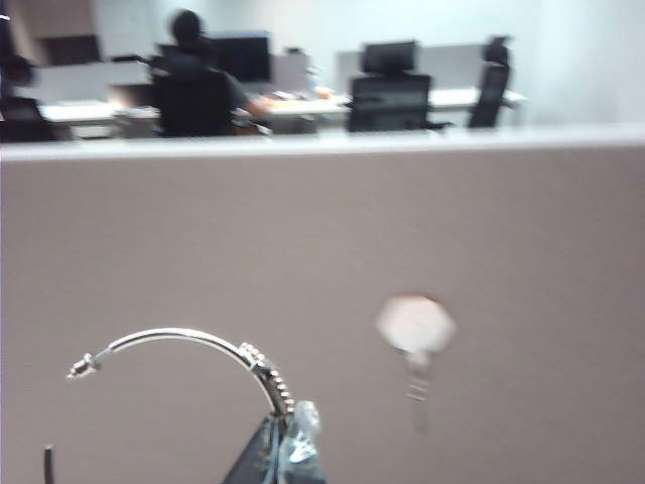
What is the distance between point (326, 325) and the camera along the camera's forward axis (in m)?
0.223

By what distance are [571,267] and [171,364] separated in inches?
7.85

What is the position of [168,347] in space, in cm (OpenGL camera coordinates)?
(-8.3, -5.6, -24.0)

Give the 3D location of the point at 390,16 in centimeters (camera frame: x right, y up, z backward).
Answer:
(39.5, 141.9, -292.0)

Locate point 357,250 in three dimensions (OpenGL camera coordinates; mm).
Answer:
(13, -5, -207)

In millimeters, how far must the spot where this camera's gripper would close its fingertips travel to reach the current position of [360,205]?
118

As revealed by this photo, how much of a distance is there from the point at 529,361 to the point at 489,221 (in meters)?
0.073

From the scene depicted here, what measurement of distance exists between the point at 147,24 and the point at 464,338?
11.081ft

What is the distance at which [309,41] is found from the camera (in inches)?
119.70

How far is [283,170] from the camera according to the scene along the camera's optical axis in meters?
0.198

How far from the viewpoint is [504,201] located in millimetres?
189

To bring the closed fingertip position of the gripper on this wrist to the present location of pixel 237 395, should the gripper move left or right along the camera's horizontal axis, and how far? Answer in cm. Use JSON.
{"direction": "left", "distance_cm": 4.0}

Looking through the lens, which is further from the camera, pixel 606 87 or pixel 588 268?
pixel 606 87

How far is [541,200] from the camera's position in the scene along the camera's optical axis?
0.614ft

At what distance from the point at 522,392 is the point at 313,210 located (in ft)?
0.439

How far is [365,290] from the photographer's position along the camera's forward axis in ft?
0.701

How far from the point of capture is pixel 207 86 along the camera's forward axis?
156.3cm

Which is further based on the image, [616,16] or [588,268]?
[616,16]

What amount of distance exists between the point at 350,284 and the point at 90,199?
0.416ft

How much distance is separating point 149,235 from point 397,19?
308.7 centimetres

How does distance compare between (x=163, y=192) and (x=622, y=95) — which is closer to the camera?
(x=163, y=192)

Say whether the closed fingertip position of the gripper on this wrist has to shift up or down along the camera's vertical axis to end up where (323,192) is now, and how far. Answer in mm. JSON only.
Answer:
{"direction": "up", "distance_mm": 58}

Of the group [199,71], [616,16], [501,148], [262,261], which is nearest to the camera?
[501,148]

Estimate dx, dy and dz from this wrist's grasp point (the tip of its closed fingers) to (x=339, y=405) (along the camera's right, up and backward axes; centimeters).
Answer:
(1.5, -4.9, -14.5)

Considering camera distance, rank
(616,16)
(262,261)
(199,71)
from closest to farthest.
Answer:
(262,261) < (199,71) < (616,16)

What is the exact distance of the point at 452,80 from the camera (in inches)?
112.05

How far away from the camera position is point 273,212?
20.5 centimetres
